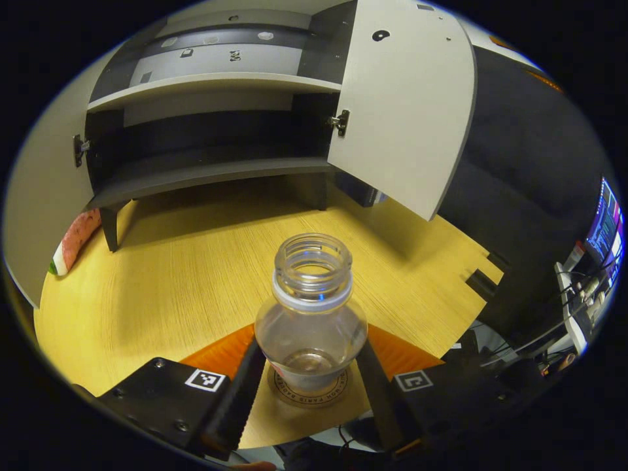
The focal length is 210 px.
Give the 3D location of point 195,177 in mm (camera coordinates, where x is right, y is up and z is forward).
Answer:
(-164, 92, 248)

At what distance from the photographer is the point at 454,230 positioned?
0.43m

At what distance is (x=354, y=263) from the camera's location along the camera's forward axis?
11.90 inches

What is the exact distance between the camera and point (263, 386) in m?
0.14

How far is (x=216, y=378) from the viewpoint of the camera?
6.2 cm

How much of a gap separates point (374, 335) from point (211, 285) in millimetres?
206

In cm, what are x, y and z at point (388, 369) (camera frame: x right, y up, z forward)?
(3.8, -7.6, 7.9)

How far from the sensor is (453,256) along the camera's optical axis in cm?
35.0

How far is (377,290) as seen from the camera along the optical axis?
0.869ft

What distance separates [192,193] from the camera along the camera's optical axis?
0.41 meters

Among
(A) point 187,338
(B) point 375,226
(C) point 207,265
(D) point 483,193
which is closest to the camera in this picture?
(A) point 187,338

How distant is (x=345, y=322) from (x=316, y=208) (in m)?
0.33

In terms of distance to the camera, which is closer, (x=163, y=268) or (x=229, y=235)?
(x=163, y=268)

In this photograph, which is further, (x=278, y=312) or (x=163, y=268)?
(x=163, y=268)

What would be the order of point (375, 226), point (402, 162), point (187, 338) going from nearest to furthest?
1. point (187, 338)
2. point (402, 162)
3. point (375, 226)

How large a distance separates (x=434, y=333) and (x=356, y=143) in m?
0.33

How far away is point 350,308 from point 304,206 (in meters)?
0.33

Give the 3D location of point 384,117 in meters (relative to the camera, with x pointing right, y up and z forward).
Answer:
(0.096, 0.183, 0.231)

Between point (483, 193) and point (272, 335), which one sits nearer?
point (272, 335)

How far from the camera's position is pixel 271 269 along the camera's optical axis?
10.72 inches

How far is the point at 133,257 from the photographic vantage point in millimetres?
242

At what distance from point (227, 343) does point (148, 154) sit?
0.52 meters

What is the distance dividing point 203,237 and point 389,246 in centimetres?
31.3
